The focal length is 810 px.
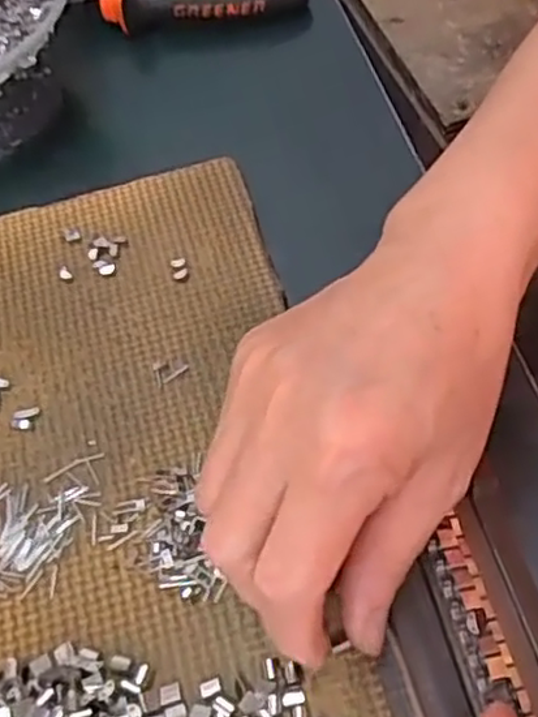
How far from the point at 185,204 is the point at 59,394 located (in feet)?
0.363

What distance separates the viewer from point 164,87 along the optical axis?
1.642ft

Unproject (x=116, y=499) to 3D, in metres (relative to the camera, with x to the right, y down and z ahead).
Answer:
(-0.055, 0.051, 0.306)

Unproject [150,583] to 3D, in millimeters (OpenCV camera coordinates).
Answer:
(-40, 77, 286)

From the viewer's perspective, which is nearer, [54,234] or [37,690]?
[37,690]

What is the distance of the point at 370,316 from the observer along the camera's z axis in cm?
24.0

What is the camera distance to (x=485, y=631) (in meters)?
0.245

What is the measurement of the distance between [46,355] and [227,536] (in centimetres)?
15.1

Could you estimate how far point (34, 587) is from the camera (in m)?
0.293

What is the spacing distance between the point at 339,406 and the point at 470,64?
32.3cm

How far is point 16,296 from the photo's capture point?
1.227 ft

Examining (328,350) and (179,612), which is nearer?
(328,350)

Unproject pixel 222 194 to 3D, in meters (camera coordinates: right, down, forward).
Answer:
(-0.022, -0.078, 0.390)

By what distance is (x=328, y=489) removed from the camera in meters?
0.219

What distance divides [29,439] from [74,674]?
0.317 feet

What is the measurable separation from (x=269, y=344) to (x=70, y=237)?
17.4cm

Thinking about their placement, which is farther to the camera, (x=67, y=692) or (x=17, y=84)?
(x=17, y=84)

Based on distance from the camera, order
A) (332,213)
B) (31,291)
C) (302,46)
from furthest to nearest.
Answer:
(332,213)
(302,46)
(31,291)

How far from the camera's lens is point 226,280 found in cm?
36.1

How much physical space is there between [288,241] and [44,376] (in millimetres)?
250

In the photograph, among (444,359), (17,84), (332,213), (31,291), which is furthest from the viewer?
(332,213)

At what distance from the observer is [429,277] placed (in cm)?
24.5

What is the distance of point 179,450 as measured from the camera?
0.315 meters
